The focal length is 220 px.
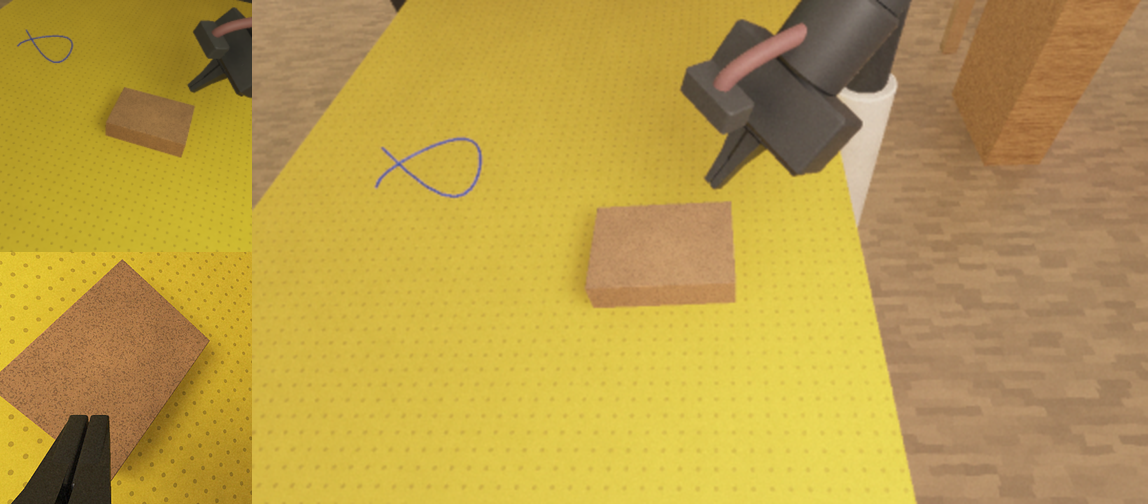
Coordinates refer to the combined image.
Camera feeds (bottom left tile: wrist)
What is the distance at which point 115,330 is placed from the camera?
0.574ft

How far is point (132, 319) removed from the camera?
181 mm

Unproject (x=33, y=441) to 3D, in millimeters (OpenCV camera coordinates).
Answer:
(-77, 52, 180)

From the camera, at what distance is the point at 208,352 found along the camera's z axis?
0.793 feet

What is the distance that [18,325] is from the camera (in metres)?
0.19

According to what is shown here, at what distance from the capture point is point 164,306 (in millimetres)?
191

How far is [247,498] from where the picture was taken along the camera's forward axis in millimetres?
222

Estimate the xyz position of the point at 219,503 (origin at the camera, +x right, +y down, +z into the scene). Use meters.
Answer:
(0.093, 0.124, 0.214)

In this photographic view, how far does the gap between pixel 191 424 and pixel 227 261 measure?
0.708ft

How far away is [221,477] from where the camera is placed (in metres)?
0.22

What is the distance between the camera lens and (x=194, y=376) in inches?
9.11

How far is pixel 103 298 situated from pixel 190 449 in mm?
165

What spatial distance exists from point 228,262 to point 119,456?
0.27 meters
